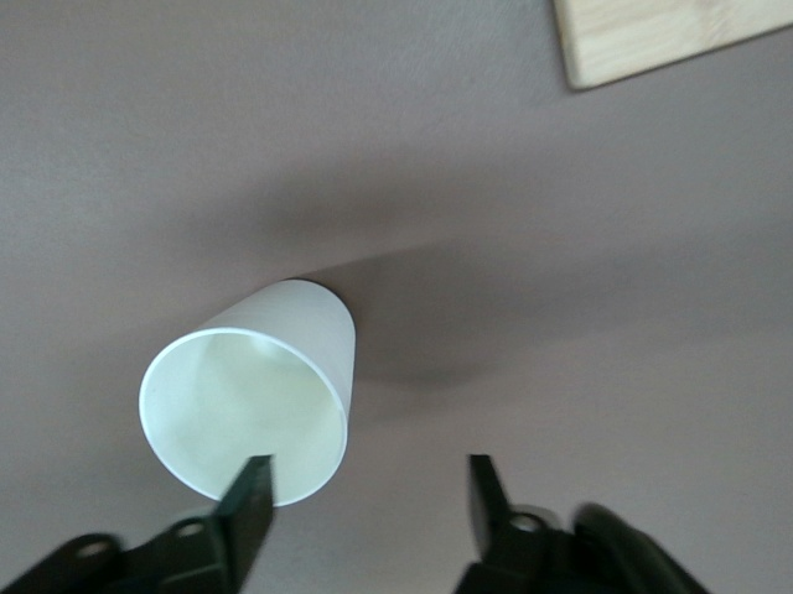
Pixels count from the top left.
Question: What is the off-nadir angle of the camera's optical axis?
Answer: approximately 21°

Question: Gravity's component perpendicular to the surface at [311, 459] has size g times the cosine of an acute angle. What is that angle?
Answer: approximately 77°

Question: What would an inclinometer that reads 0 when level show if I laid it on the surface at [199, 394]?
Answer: approximately 79°

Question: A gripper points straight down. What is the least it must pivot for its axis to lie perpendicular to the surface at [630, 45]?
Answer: approximately 1°

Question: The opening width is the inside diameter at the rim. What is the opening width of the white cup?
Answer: approximately 0.073m

